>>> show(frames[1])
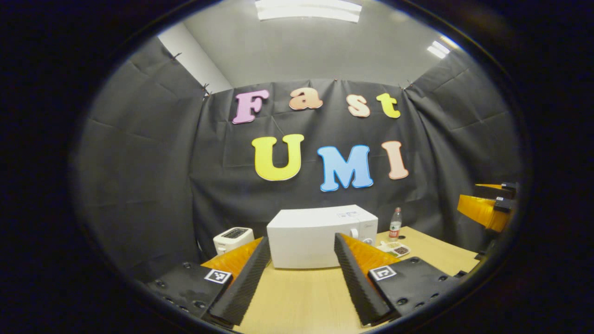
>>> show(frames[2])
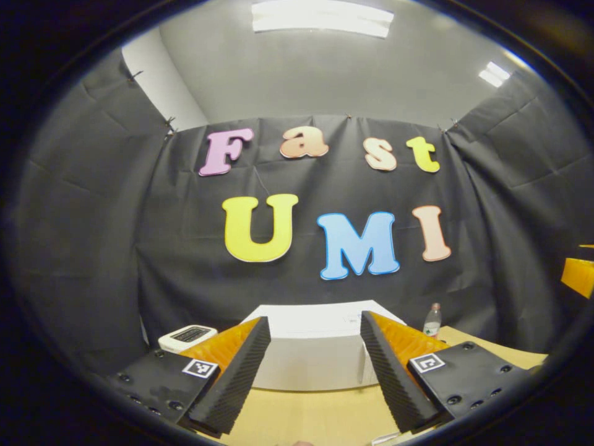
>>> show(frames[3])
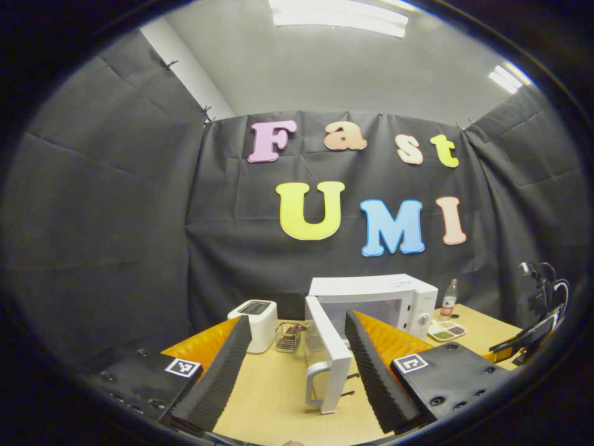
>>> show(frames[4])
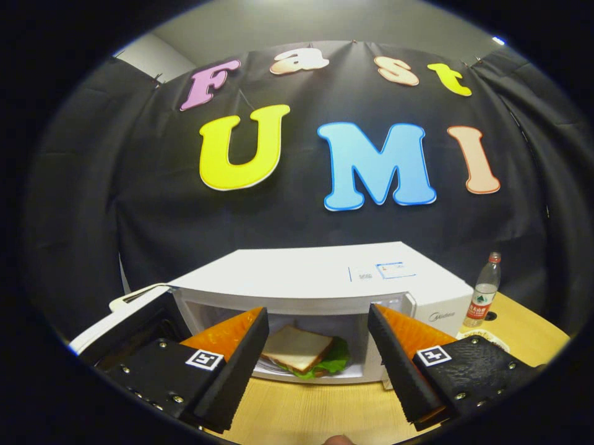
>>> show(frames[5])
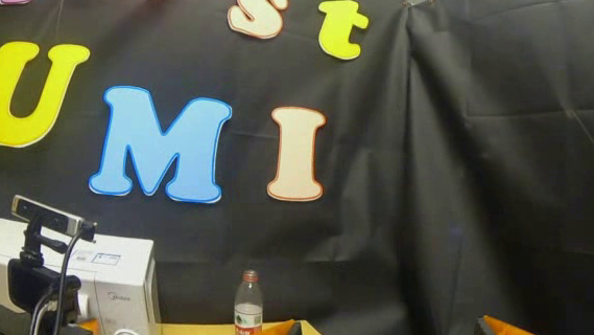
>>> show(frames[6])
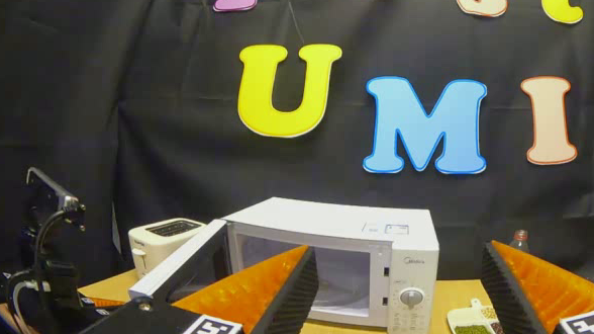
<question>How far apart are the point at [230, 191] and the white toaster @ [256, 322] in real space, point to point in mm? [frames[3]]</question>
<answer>787mm</answer>
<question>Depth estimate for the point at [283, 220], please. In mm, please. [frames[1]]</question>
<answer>599mm</answer>
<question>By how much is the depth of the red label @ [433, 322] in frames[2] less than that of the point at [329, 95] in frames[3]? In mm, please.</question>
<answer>1614mm</answer>
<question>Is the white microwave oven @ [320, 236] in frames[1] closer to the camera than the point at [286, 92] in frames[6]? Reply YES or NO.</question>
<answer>YES</answer>
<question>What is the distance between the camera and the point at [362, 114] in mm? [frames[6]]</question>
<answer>854mm</answer>
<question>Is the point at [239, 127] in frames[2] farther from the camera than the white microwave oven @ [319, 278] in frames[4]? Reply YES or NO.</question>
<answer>YES</answer>
